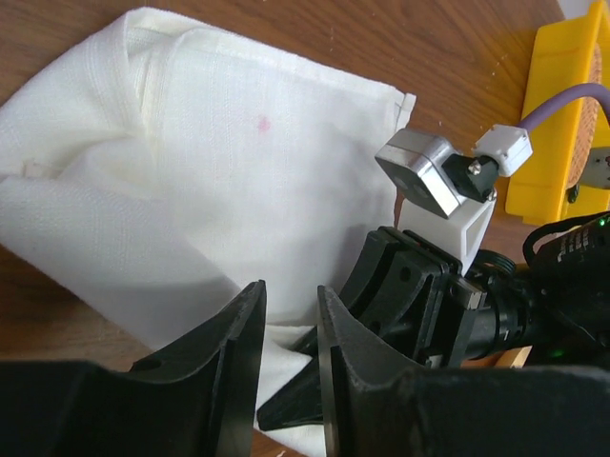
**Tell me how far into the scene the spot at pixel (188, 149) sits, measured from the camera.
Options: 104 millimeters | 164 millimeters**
164 millimeters

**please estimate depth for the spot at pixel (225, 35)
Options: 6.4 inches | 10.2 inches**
6.4 inches

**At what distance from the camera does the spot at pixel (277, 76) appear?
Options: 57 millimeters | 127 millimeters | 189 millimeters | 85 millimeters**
189 millimeters

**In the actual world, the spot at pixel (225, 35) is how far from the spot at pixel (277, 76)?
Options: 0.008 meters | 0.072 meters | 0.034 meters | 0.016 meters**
0.034 meters

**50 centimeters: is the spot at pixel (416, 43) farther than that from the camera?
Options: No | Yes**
No

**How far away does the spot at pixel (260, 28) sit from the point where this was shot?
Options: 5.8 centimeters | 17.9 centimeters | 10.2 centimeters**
17.9 centimeters

